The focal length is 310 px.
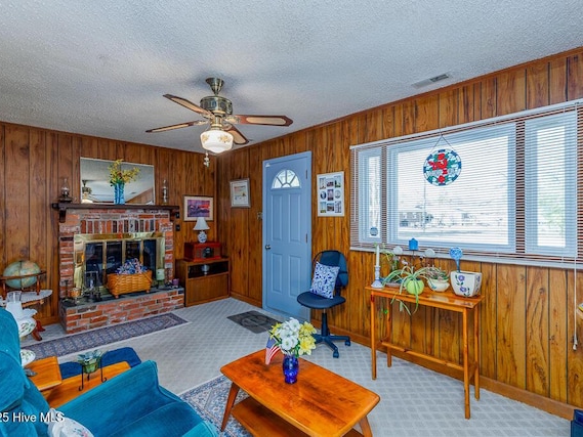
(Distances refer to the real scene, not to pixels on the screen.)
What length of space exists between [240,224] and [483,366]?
3.70m

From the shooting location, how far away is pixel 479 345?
2438mm

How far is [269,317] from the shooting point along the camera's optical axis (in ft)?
13.7

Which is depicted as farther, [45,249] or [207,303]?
[207,303]

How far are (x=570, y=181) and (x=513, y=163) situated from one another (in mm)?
367

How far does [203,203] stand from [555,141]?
4.73 m

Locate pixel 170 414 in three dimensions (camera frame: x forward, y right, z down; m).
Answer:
(1.50, -0.59, 0.95)

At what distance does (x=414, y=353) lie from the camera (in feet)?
8.32

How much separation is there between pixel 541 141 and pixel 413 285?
1402 millimetres

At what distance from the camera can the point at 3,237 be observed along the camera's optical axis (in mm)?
3687

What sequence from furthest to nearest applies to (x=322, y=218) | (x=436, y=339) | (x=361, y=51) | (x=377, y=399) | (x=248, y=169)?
(x=248, y=169) → (x=322, y=218) → (x=436, y=339) → (x=361, y=51) → (x=377, y=399)

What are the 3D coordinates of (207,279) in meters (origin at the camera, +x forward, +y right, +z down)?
(4.97, -1.35, 0.99)

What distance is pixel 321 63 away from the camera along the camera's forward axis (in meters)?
2.24

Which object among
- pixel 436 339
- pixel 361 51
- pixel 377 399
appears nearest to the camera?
pixel 377 399

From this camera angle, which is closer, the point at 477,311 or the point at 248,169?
the point at 477,311

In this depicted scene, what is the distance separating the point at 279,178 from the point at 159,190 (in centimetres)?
204

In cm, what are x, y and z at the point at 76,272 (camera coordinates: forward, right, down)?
(407, -281, 71)

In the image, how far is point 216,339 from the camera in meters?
3.46

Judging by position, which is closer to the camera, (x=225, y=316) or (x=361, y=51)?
(x=361, y=51)

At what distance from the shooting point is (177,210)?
4.94 meters

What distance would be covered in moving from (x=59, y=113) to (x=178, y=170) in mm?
1947

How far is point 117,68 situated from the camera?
7.54ft

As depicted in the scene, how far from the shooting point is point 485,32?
6.07 ft
